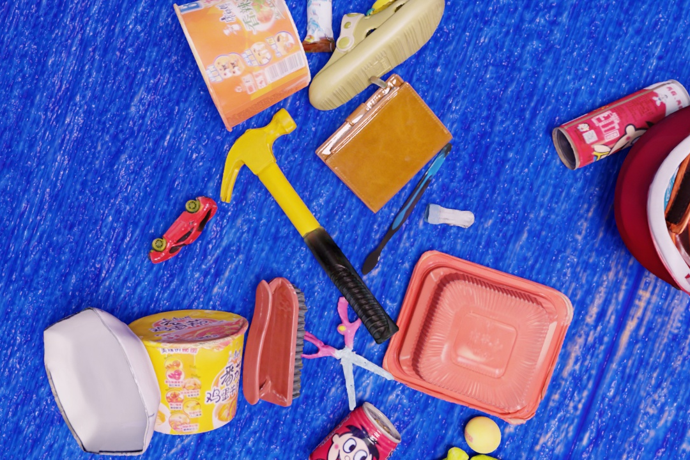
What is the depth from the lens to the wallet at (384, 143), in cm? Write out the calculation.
Opposite edges: (343, 182), (425, 103)
Physical size parallel to the image plane ≈ 13.3 cm
Size in the image = √((425 - 343)² + (182 - 103)²) = 114 px
Focal length ≈ 590 px
Distance = focal length · physical size / size in the image = 590 · 13.3 / 114 = 68.8 cm
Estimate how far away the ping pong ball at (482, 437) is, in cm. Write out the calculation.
Opposite edges: (482, 416), (482, 453)
Physical size parallel to the image plane ≈ 4.3 cm
Size in the image = 453 - 416 = 37 px
Distance = focal length · physical size / size in the image = 590 · 4.3 / 37 = 68.6 cm
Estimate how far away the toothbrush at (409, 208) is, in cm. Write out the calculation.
Opposite edges: (450, 143), (363, 273)
Physical size parallel to the image plane ≈ 18.9 cm
Size in the image = √((450 - 363)² + (273 - 143)²) = 156 px
Distance = focal length · physical size / size in the image = 590 · 18.9 / 156 = 71.5 cm
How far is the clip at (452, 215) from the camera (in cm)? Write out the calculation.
Opposite edges: (425, 212), (474, 221)
Physical size parallel to the image plane ≈ 5.9 cm
Size in the image = √((474 - 425)² + (221 - 212)²) = 50 px
Distance = focal length · physical size / size in the image = 590 · 5.9 / 50 = 69.6 cm
